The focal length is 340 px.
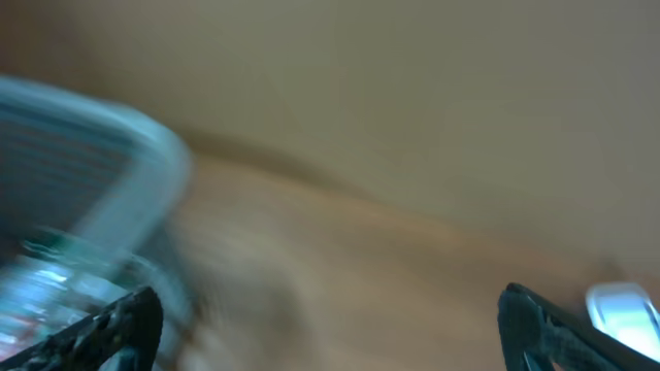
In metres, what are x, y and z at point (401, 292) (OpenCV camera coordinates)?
(0.105, 0.157, 0.493)

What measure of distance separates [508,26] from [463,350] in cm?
39.7

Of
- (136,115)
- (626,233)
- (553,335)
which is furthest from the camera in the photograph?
(626,233)

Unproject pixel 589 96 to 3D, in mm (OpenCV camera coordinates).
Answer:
(280, -97, 358)

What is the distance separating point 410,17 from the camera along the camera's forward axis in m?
0.35

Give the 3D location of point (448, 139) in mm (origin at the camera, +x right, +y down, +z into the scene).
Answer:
(161, -64, 456)

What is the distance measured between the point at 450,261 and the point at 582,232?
0.667ft

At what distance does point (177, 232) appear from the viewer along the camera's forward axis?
53.8 cm

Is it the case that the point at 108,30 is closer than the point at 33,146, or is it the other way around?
the point at 33,146

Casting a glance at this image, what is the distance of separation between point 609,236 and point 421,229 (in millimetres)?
274

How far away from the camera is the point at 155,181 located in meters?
0.25

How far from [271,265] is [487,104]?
37.0cm

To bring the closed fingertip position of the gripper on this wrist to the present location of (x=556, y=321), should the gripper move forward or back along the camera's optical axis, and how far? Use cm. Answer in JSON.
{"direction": "back", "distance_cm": 2.1}

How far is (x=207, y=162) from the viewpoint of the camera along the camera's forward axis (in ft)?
2.09

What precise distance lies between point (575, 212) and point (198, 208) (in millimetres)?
589

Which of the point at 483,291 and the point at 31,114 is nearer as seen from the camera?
the point at 31,114

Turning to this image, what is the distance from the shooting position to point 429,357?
43.7 cm

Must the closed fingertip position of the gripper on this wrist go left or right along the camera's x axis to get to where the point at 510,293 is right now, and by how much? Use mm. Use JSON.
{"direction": "right", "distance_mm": 49}

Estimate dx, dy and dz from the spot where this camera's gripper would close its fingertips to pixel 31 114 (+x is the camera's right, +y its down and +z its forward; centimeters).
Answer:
(-26.3, -9.7, 19.7)

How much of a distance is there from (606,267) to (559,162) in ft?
0.81

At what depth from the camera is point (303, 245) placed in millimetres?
535

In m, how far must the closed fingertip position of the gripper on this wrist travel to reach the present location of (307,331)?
0.39

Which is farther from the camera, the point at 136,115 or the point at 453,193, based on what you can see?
the point at 453,193

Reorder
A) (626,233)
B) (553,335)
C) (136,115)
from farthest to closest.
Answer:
(626,233) > (136,115) > (553,335)

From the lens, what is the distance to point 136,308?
0.271 feet

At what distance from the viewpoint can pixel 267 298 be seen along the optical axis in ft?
1.56

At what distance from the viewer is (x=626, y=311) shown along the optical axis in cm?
40.2
